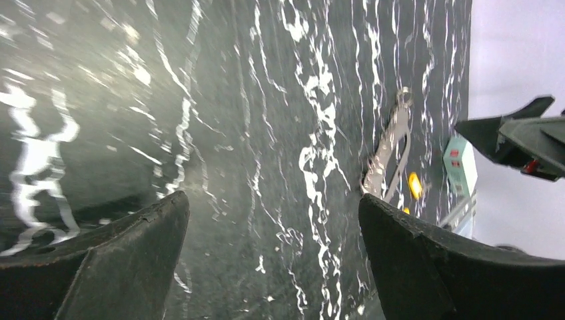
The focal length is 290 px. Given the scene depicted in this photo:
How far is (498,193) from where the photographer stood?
66.4 centimetres

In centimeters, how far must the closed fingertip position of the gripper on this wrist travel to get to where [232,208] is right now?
6.9

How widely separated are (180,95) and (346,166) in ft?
0.63

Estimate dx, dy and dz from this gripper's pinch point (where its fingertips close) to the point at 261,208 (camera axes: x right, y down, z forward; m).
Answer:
(-0.010, 0.018, 0.080)

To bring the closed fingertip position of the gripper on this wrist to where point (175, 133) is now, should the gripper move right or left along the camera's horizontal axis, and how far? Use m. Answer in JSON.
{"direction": "left", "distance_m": 0.060}

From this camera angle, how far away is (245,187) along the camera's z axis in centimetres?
21.6

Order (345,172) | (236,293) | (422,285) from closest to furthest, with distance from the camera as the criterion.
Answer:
(422,285)
(236,293)
(345,172)

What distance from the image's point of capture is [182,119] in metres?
0.18

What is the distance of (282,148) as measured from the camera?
0.24 meters

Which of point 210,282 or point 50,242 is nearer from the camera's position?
point 50,242

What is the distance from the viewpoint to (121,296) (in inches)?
3.15

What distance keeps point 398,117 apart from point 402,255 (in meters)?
0.33

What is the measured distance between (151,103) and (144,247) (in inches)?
3.85

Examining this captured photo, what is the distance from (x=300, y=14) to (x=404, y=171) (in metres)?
0.28

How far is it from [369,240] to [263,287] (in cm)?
14.3

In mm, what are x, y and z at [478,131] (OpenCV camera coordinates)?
(257, -41, 365)

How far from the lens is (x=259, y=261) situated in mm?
233

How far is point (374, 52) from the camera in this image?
0.33 metres

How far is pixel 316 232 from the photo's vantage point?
0.926ft

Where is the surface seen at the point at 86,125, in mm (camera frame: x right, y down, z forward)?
(-96, -19, 144)

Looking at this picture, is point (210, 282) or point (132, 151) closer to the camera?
point (132, 151)

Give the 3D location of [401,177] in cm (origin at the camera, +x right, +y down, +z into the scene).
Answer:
(17.6, 2.1, 40.6)

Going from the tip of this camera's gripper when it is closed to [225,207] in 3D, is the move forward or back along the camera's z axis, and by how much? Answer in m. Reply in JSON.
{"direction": "forward", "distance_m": 0.056}

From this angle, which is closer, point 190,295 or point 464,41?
point 190,295

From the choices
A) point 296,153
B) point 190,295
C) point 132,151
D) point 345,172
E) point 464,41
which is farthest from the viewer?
point 464,41

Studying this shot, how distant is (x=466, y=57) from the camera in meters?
0.57

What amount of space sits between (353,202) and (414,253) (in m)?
0.24
